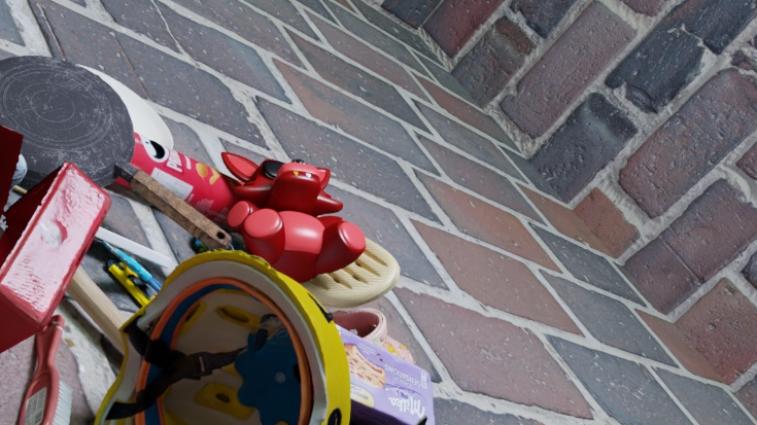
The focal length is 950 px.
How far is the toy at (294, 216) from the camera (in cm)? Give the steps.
Endpoints: (227, 225), (358, 226)
Physical size ≈ 16.3 cm
Size in the image = √((358 − 227)² + (226 − 225)²) = 131 px
Depth = focal length × physical size ÷ size in the image = 950 × 16.3 ÷ 131 = 118.2 cm
